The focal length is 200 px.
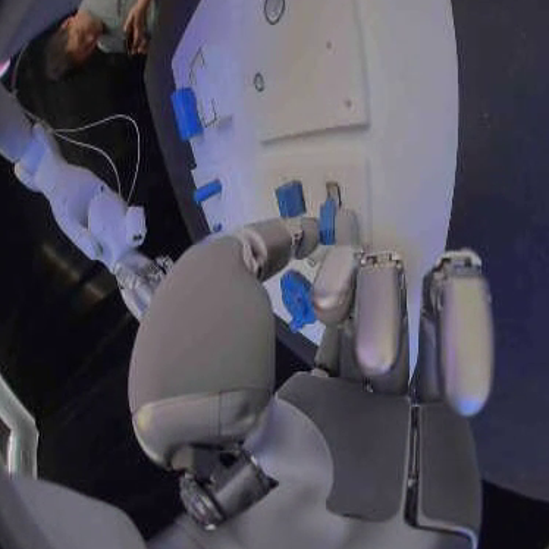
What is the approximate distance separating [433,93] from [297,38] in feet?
0.29

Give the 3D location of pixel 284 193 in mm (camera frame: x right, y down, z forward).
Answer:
(7, -50, 148)

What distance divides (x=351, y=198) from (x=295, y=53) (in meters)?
0.09

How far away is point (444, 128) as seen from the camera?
63mm

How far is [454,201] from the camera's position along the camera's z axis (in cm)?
7.5

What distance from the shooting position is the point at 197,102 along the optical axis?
22.3 centimetres

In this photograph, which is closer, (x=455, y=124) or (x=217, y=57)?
(x=455, y=124)

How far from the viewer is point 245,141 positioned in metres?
0.19

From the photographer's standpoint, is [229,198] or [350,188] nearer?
[350,188]

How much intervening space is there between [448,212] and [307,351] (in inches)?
11.71

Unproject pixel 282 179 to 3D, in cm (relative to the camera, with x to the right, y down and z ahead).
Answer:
(0.6, -6.8, 16.9)

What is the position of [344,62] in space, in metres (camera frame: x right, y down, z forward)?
(0.036, -0.095, 0.081)

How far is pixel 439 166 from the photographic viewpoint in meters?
0.07

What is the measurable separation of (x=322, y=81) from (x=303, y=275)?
0.525 feet

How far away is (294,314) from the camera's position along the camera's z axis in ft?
0.80

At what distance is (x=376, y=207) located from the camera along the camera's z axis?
117mm

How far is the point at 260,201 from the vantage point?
215 millimetres

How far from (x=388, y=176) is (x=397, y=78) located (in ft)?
0.15

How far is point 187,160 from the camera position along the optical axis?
0.39m

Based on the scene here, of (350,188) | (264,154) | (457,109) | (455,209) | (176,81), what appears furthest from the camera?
(176,81)

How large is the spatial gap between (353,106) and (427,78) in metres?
0.04

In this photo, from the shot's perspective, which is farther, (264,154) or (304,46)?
(264,154)

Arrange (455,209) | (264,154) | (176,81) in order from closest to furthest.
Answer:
1. (455,209)
2. (264,154)
3. (176,81)
